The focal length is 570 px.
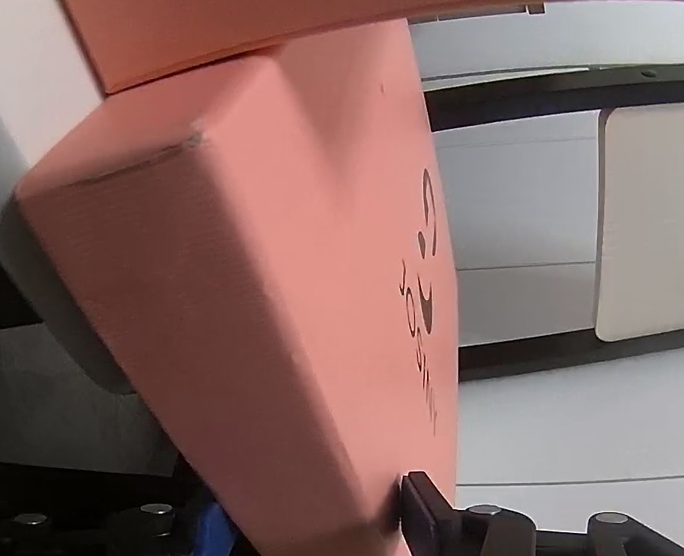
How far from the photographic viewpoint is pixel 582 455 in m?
0.571

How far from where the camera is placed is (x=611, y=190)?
1.598ft

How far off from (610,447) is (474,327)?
0.796 feet

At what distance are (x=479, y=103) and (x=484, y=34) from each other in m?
0.951

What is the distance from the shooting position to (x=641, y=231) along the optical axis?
516mm

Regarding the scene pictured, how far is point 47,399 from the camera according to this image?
556mm

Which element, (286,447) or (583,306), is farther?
(583,306)

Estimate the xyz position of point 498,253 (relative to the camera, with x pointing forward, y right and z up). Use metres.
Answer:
(0.861, 0.238, 0.041)

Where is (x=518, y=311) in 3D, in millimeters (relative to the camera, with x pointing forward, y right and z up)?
(749, 238, -42)

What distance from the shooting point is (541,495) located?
0.550 m

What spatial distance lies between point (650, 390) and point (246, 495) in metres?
0.634

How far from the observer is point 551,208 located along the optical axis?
0.919 metres

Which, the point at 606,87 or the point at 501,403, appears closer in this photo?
the point at 606,87

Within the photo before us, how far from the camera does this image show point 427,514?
11.8 cm

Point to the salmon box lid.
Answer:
(264, 324)

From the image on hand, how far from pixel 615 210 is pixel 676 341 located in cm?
22.7

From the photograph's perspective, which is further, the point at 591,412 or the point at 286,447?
the point at 591,412

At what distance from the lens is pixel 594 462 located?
560 millimetres
